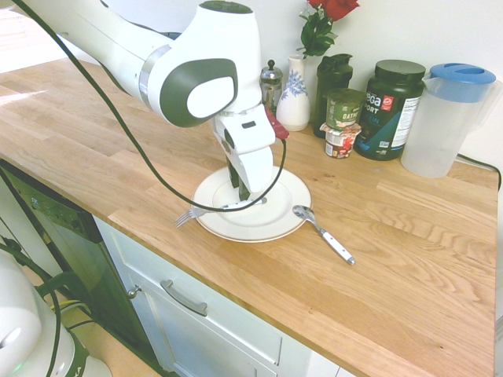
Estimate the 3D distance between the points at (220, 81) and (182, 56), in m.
0.05
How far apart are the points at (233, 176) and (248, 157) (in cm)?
16.2
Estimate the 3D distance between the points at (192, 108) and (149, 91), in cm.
5.6
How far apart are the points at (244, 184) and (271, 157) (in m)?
0.12
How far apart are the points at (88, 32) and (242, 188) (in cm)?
33.6
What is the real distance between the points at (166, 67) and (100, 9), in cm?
10.2
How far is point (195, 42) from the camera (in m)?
0.36
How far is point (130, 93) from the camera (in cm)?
41.7
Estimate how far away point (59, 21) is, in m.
0.33
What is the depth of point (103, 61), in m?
0.40
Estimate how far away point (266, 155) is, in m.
0.47
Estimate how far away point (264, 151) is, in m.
0.46
